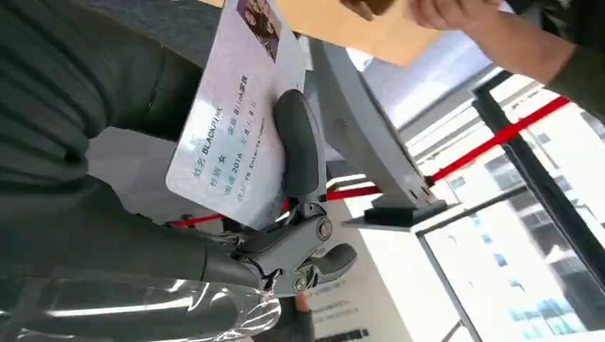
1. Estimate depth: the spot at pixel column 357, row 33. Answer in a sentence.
Relative to the camera, the spot at pixel column 357, row 33 sits at a depth of 0.47 m.
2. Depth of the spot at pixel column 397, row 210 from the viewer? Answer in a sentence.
From the viewpoint of this photo, the spot at pixel column 397, row 210 is 1.19 m away.
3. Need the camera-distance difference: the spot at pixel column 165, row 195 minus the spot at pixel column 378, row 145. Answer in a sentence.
Seen from the camera, the spot at pixel column 165, row 195 lies further off than the spot at pixel column 378, row 145 by about 1.16 m.
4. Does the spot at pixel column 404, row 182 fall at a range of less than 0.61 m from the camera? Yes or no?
No
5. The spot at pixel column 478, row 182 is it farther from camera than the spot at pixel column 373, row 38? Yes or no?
Yes
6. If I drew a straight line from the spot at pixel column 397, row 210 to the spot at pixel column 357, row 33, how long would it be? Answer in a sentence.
Going straight from the spot at pixel column 397, row 210 to the spot at pixel column 357, row 33 covers 0.85 m.
